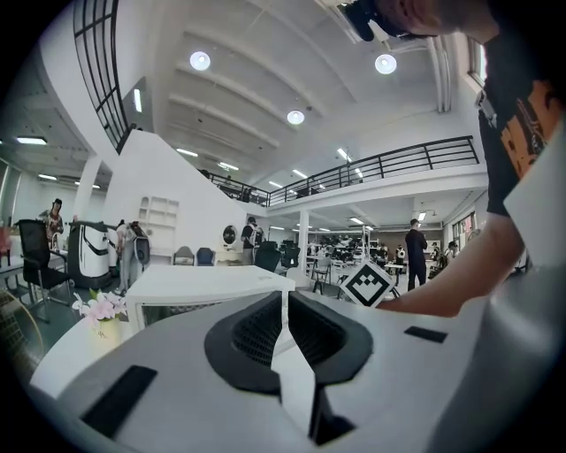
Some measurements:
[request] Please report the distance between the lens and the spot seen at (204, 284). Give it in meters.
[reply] 0.28 m
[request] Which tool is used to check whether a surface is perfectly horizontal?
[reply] A spirit level
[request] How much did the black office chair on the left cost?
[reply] Can't tell from the photo
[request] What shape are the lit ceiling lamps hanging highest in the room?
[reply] The highest hanging lamps look round.
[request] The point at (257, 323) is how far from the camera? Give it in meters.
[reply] 0.07 m
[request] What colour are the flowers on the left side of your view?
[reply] Pale pink
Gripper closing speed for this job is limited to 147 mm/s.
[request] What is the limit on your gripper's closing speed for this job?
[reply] The closing speed is limited to 147 mm/s.
